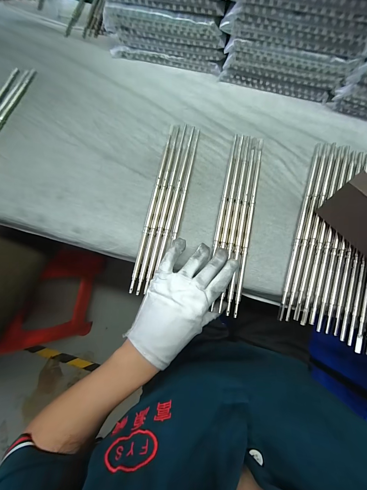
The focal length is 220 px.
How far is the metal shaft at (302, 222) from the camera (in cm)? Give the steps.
Opposite edges: (319, 146), (281, 319)
Real span ≈ 24.8 cm
Span in pixels = √((319 - 281)² + (319 - 146)²) = 177 px
Depth = focal length × real span / span in pixels = 220 × 24.8 / 177 = 30.8 cm
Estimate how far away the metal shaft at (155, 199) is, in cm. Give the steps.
Opposite edges: (175, 125), (132, 293)
Real span ≈ 25.3 cm
Span in pixels = √((175 - 132)² + (293 - 125)²) = 173 px
Depth = focal length × real span / span in pixels = 220 × 25.3 / 173 = 32.2 cm
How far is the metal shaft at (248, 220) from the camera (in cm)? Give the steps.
Opposite edges: (260, 139), (235, 317)
Real span ≈ 25.5 cm
Span in pixels = √((260 - 235)² + (317 - 139)²) = 180 px
Depth = focal length × real span / span in pixels = 220 × 25.5 / 180 = 31.2 cm
